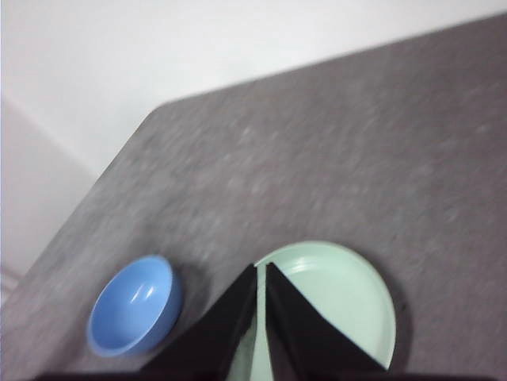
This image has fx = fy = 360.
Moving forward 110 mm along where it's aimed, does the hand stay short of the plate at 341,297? Yes.
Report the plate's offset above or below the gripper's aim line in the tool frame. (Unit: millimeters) 176 mm down relative to the gripper axis.
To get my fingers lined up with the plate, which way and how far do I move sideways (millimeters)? I'd say 87 mm to the right.
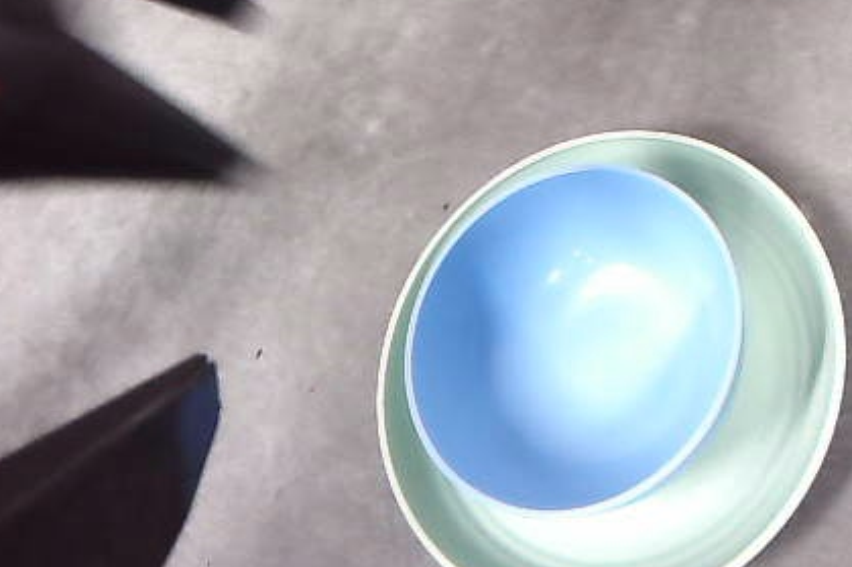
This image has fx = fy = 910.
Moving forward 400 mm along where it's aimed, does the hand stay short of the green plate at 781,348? No.
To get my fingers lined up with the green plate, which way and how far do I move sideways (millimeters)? I'd say 89 mm to the right.
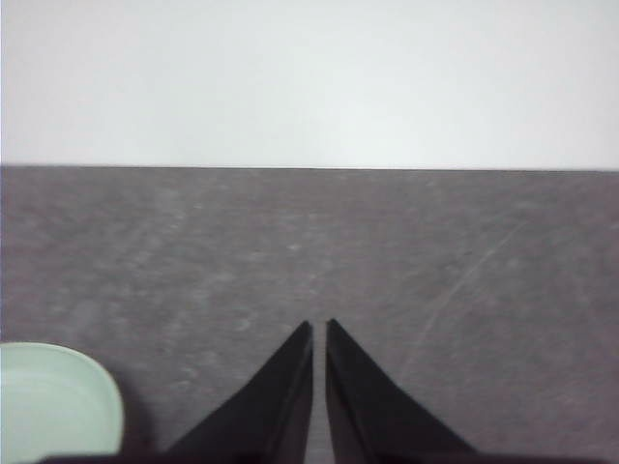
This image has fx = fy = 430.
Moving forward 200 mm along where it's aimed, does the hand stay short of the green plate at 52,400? No.
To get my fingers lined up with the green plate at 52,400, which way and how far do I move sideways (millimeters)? I'd say 170 mm to the left.
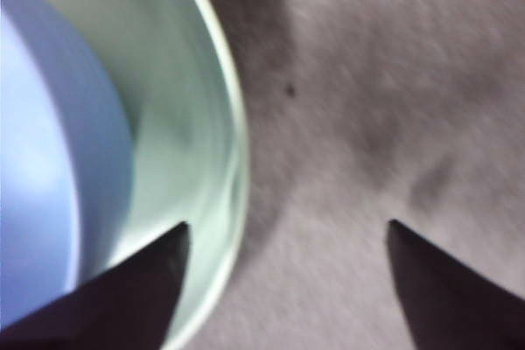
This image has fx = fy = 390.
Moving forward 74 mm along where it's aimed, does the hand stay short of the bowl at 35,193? No.
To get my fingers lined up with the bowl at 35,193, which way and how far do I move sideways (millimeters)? I'd say 102 mm to the left.
